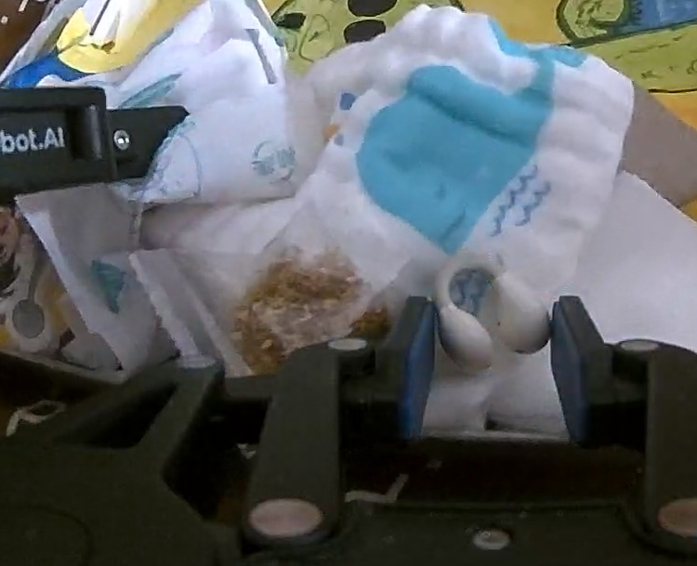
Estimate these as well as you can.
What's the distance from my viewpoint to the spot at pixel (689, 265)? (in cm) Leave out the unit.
17.8

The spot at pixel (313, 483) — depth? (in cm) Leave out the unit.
7.1

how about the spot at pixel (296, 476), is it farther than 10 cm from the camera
no

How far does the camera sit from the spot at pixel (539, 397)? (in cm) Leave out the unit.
15.4

